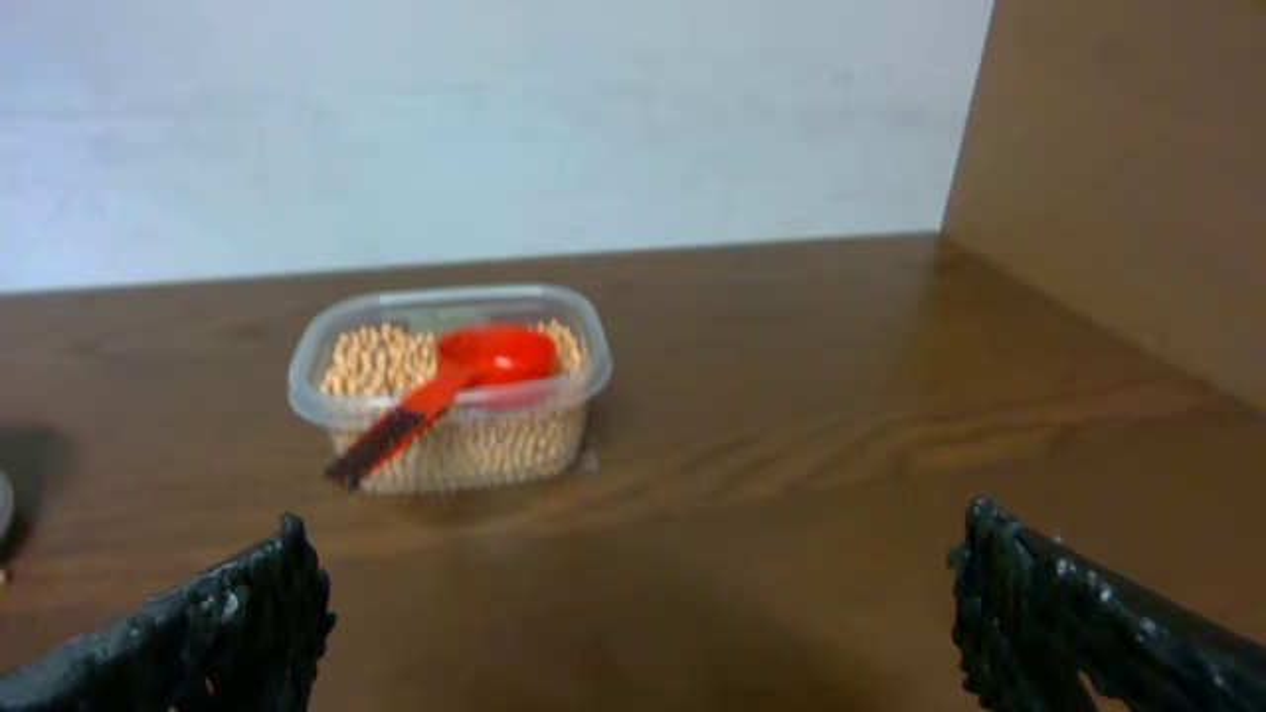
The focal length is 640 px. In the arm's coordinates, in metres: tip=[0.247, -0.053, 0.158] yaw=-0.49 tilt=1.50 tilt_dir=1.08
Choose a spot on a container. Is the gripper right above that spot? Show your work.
Container: pixel (491, 444)
Spot straight below the gripper: below the image
Gap right in the image ~ -0.066 m
Gap up in the image ~ 0.192 m
Image right, in the arm's axes = (cos(yaw), sin(yaw)) = (cos(-0.49), sin(-0.49)) = (0.882, -0.471)
Image up, in the arm's axes = (-sin(yaw), cos(yaw)) = (0.471, 0.882)
Move = gap right * image right + gap up * image up = -0.066 * (0.882, -0.471) + 0.192 * (0.471, 0.882) = (0.032, 0.200) m
Goal = tip + move = (0.247, -0.053) + (0.032, 0.200) = (0.279, 0.147) m
Length of the move = sqrt(0.032**2 + 0.200**2) = 0.203 m
Lined up (within 0.02 m)? 0.203 >= 0.02, so no
